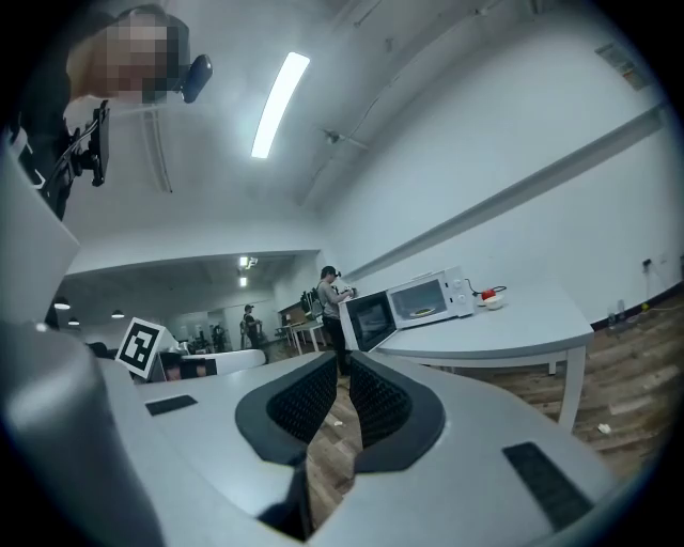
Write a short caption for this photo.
A gripper faces a white table with an open microwave on it in a bright indoor room.
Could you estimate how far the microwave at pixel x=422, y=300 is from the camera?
83 cm
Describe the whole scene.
A fisheye view shows a gripper with dark, textured fingers in front of a white table holding a microwave with its door open. The room has pale walls, a wood-look floor and a bright ceiling light. People are standing in the background, and part of another person is visible at the upper left.
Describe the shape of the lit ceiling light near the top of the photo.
It is a long, narrow rectangle that looks slightly curved through the wide lens.
